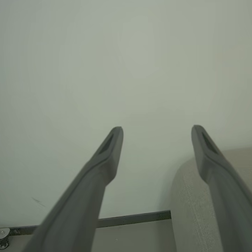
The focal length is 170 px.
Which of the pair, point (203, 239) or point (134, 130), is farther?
point (134, 130)

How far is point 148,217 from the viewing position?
68.2 cm

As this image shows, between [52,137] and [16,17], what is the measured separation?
12.52 inches

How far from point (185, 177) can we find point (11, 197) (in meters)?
0.64

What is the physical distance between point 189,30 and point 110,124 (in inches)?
12.73

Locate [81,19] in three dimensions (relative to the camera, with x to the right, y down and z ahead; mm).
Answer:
(-102, -249, 410)

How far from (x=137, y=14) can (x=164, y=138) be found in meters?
0.34

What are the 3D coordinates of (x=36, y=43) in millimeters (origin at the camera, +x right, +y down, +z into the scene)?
(-216, -203, 443)

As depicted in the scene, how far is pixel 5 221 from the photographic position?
2.394 ft

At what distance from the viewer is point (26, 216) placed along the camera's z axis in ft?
2.34

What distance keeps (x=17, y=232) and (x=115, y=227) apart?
1.329 ft

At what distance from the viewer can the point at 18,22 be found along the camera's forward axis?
16.81 inches

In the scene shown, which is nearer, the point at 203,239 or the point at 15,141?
the point at 203,239

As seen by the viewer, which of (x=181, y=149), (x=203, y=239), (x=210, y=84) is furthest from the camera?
(x=181, y=149)

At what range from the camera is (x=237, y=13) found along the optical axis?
361 millimetres

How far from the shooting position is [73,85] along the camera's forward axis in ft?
1.57

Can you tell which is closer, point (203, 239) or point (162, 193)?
point (203, 239)

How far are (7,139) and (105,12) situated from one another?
1.542ft

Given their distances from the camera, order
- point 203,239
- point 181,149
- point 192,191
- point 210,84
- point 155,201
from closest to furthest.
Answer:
point 203,239, point 192,191, point 210,84, point 181,149, point 155,201

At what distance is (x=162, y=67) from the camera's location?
435 mm

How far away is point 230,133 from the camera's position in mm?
494

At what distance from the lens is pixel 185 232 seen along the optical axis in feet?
1.09

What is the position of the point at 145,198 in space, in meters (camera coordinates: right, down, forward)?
(0.074, 0.269, 0.640)
